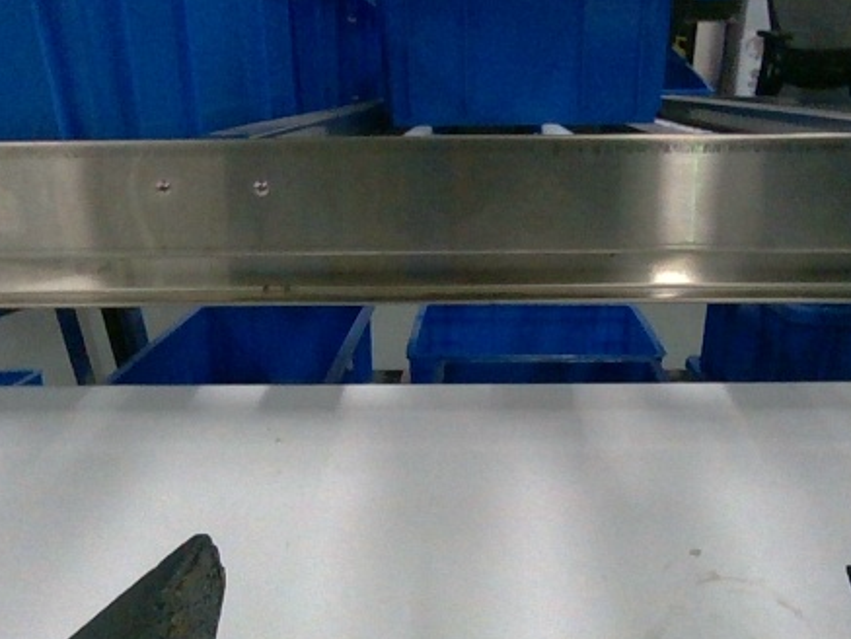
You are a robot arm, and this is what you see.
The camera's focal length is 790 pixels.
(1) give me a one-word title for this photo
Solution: workbench
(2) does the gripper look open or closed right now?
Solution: it looks open, with its fingers far apart at opposite sides of the view.
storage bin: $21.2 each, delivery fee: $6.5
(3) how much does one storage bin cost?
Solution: $21.2 each
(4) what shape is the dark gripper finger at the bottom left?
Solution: it's a wedge that narrows to a blunt tip.
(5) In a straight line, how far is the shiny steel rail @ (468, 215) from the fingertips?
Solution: 38.5 cm
